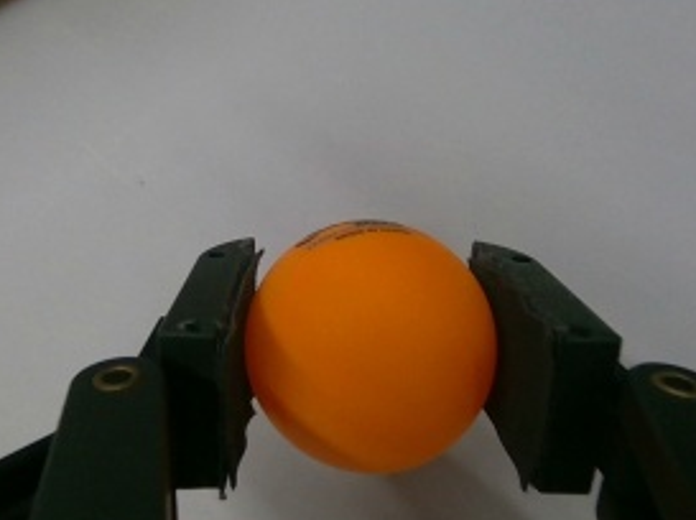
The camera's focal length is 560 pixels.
Q1. open gripper how much for the orange ball? Measure in millimetres.
A1. That'd be about 33 mm.

Q2. So how far away from us is the orange ball in this picture? Measure in millimetres.
A2. It's about 68 mm away.

